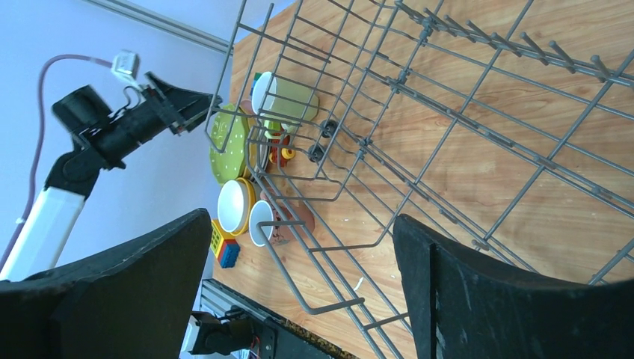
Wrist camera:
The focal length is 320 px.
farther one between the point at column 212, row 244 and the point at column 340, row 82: The point at column 212, row 244
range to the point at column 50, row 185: 0.467m
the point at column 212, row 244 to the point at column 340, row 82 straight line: 0.554m
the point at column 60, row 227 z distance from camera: 0.476m
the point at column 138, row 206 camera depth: 0.852m
